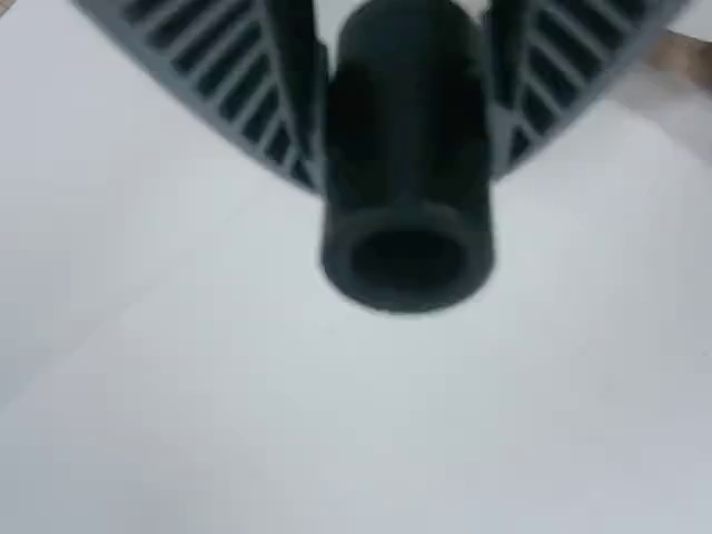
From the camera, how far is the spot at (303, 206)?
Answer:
Looks like 23.9 centimeters.
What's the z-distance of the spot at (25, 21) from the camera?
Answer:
Its depth is about 21.2 centimeters.
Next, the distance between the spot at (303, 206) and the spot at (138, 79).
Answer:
It comes to 9.0 centimeters.
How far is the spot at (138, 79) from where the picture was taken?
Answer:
Estimated at 22.1 centimeters.
